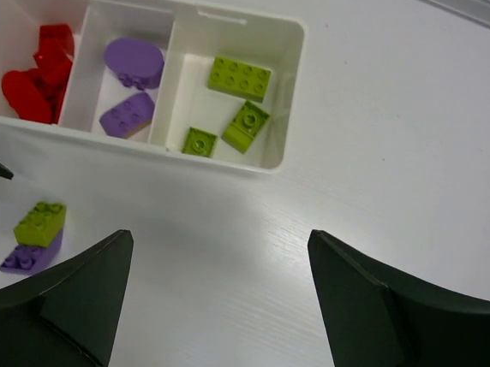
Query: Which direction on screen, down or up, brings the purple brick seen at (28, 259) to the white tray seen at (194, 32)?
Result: up
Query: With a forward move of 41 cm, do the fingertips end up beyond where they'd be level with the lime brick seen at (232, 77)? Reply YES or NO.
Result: YES
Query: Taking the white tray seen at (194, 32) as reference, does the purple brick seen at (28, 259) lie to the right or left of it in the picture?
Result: left
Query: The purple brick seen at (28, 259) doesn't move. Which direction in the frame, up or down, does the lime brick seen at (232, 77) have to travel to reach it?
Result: down
